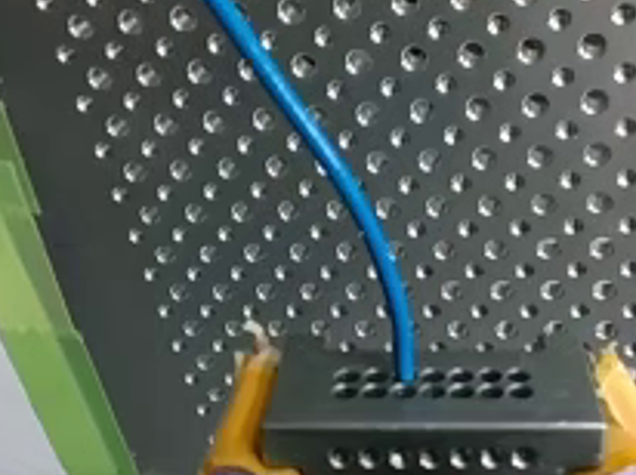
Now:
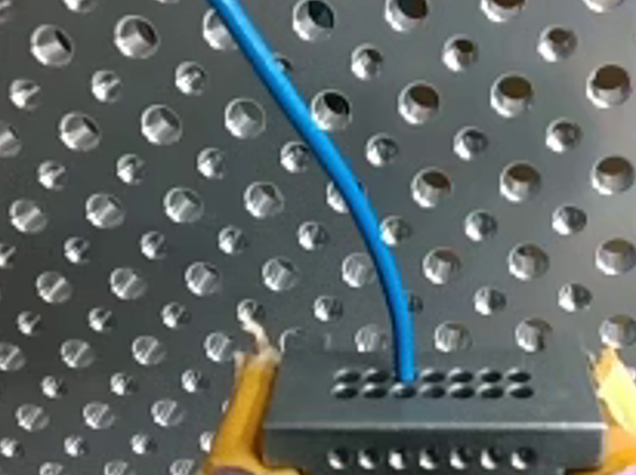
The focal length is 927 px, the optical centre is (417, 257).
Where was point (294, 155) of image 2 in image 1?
[380, 30]
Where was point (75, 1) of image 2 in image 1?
out of view
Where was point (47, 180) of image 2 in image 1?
[212, 46]
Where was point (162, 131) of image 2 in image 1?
[290, 12]
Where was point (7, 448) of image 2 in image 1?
[176, 235]
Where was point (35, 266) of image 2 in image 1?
[202, 106]
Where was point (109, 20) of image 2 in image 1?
out of view
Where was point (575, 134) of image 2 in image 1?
[569, 16]
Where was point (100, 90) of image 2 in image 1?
out of view
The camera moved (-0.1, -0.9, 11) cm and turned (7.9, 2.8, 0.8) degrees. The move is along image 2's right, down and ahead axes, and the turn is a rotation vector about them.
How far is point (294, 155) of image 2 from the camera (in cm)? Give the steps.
Same point in image 1: (380, 30)
Lens distortion: small
Without the rotation = (380, 30) rotated by (-7.9, -2.8, -0.8) degrees = (334, 162)
Disparity in x = 334 - 294 = 40 px
Pixels from centre = 334 - 417 = -83 px
Depth = (focal length * move right - pixels from centre * move ahead) / disparity = (927 * (-0.1) - (-83) * 11) / 40 = (-92.7 - (-913)) / 40 = 820.3 / 40 = 20.5 cm
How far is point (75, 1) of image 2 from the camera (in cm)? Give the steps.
Same point in image 1: out of view, so can't triangulate
Depth ~ 20.3 cm
